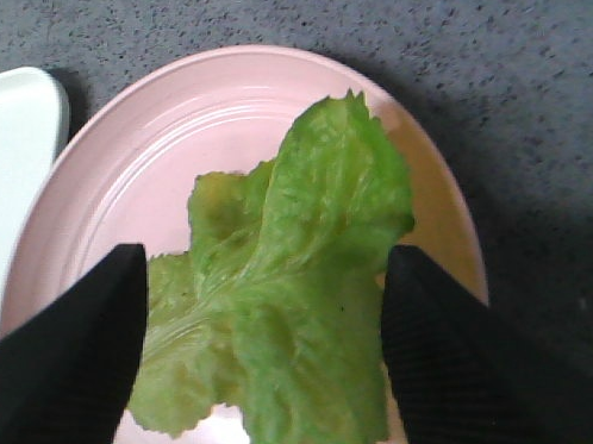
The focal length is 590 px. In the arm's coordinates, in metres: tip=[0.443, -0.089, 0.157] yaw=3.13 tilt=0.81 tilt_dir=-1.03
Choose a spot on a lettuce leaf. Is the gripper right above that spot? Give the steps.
Lettuce leaf: pixel (262, 323)
Where the gripper would land: (364, 301)
Offset right in the picture ≈ -0.032 m
Offset up in the picture ≈ -0.006 m
Picture right, in the arm's axes = (cos(yaw), sin(yaw)) = (cos(3.13), sin(3.13)) = (-1.000, 0.012)
Picture up, in the arm's axes = (-sin(yaw), cos(yaw)) = (-0.012, -1.000)
Move = offset right × picture right + offset up × picture up = -0.032 × (-1.000, 0.012) + (-0.006) × (-0.012, -1.000) = (0.032, 0.006) m
New position = tip + move = (0.443, -0.089) + (0.032, 0.006) = (0.475, -0.083) m
Distance to move = √(0.032² + 0.006²) = 0.033 m
Lined up (within 0.02 m)? 0.033 ≥ 0.02, so no
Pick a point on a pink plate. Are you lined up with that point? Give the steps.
Pink plate: pixel (217, 111)
Where the gripper would land: (364, 301)
Offset right in the picture ≈ -0.072 m
Offset up in the picture ≈ 0.079 m
Picture right, in the arm's axes = (cos(yaw), sin(yaw)) = (cos(3.13), sin(3.13)) = (-1.000, 0.012)
Picture up, in the arm's axes = (-sin(yaw), cos(yaw)) = (-0.012, -1.000)
Move = offset right × picture right + offset up × picture up = -0.072 × (-1.000, 0.012) + 0.079 × (-0.012, -1.000) = (0.071, -0.080) m
New position = tip + move = (0.443, -0.089) + (0.071, -0.080) = (0.514, -0.169) m
Distance to move = √(0.071² + (-0.080)²) = 0.107 m
Lined up (within 0.02 m)? 0.107 ≥ 0.02, so no
